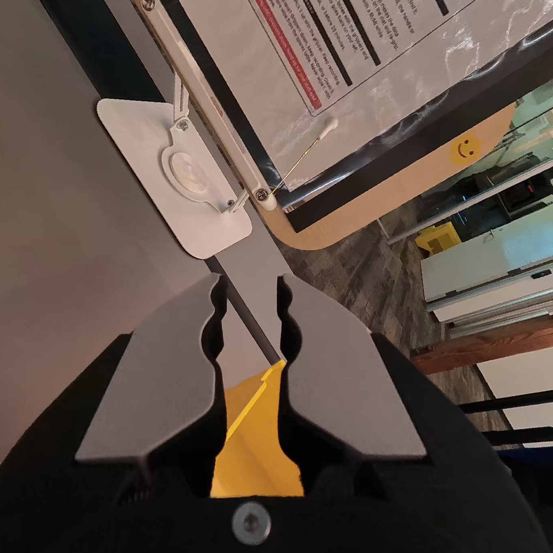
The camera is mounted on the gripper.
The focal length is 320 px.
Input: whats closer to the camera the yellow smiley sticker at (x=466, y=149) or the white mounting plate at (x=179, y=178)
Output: the yellow smiley sticker
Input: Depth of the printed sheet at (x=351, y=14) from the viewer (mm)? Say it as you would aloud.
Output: two hundred ninety-three millimetres
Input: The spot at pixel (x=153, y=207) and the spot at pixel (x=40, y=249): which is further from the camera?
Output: the spot at pixel (x=153, y=207)
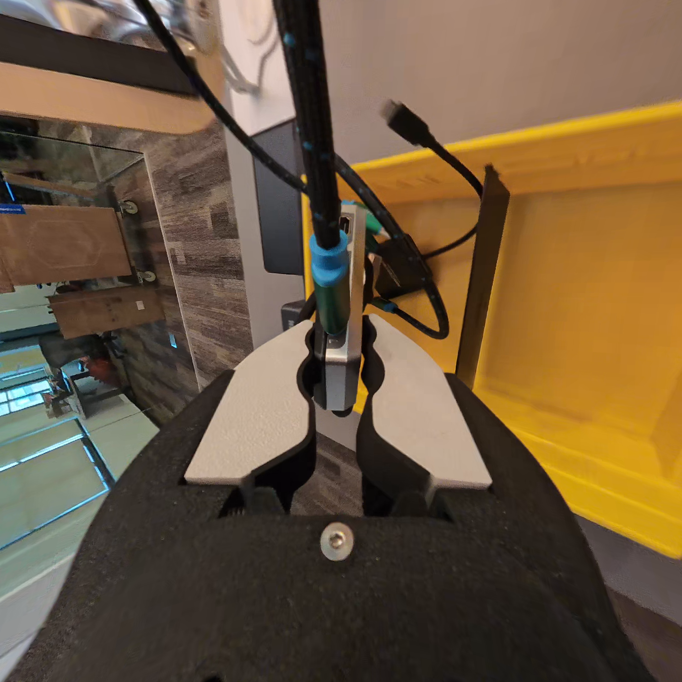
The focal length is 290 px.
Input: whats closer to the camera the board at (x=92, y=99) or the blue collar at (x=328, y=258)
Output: the blue collar
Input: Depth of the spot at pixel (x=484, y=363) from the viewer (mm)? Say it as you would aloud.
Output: two hundred eighty-nine millimetres
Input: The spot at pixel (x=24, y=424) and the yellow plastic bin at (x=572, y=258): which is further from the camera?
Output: the spot at pixel (x=24, y=424)
